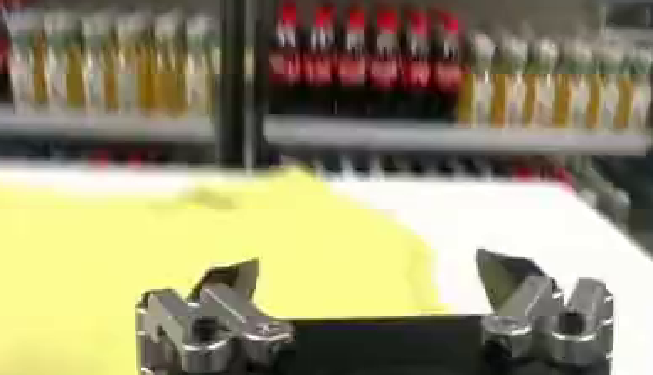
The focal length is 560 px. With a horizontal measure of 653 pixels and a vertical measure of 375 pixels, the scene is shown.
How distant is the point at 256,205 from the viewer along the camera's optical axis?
473 millimetres

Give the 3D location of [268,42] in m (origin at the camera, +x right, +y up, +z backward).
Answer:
(-0.116, 0.292, -1.117)

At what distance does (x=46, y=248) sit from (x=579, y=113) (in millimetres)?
1066

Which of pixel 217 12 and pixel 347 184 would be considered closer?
pixel 347 184

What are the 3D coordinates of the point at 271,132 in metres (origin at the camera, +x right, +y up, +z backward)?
(-0.108, 0.112, -1.117)

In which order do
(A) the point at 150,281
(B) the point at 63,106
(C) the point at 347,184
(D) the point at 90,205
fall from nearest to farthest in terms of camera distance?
1. (A) the point at 150,281
2. (D) the point at 90,205
3. (C) the point at 347,184
4. (B) the point at 63,106

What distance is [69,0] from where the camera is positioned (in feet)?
3.74

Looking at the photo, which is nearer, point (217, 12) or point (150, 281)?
point (150, 281)

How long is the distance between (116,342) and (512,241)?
29.7 centimetres

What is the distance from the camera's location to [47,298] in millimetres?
353

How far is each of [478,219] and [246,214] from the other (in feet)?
0.64

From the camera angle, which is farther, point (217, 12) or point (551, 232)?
point (217, 12)

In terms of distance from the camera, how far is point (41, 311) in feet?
1.13

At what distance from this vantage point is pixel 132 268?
386 mm

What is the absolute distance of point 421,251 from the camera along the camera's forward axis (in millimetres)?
426

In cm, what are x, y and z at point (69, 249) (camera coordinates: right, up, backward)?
(-17.8, -4.2, -39.9)

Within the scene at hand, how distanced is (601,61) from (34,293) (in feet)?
3.75

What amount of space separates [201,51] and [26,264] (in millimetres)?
751

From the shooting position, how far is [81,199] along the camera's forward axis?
1.497 feet

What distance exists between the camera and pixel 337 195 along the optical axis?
19.45 inches

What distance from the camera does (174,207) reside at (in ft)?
1.50

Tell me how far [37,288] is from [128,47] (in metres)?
0.78

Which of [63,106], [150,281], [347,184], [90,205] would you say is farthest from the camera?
[63,106]
